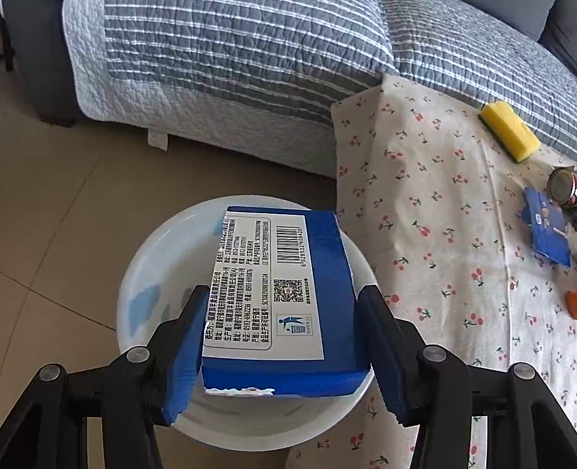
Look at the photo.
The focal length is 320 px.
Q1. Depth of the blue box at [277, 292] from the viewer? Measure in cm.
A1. 11.3

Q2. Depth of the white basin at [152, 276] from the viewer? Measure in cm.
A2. 22.4

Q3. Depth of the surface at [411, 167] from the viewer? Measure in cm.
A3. 28.3

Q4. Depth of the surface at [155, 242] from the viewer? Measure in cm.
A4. 21.4

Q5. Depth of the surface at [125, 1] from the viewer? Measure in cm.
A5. 32.6

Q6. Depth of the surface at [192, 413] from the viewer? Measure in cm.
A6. 17.3

